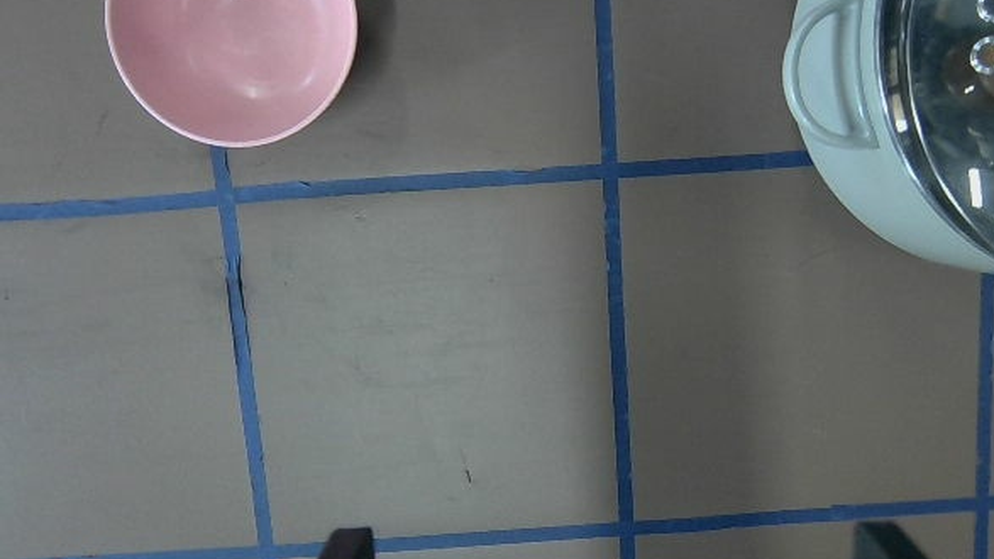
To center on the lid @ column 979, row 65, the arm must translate right.
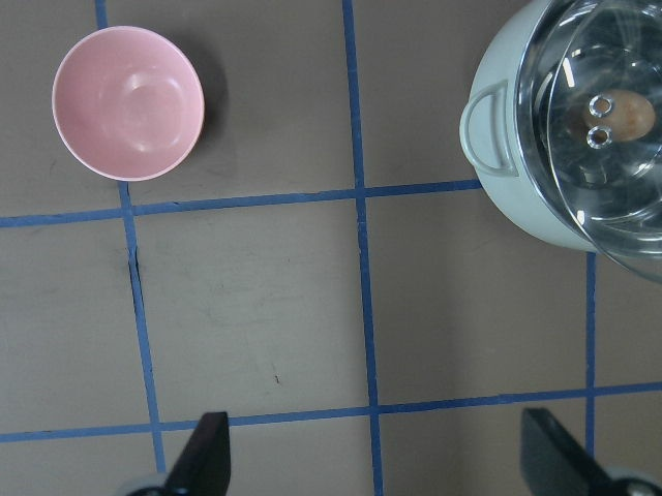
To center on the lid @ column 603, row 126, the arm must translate right.
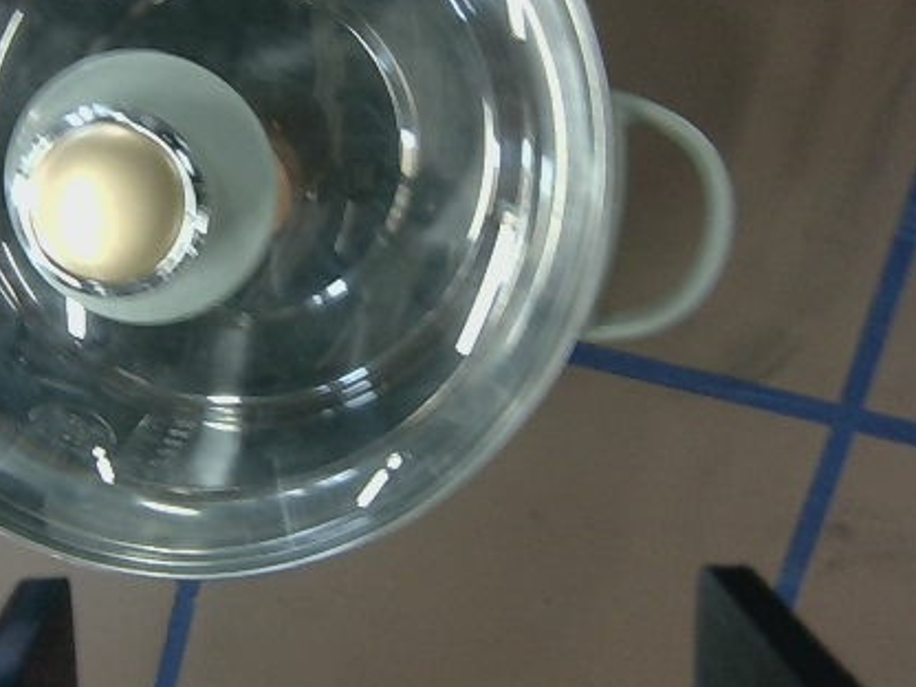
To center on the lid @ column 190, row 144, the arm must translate left.
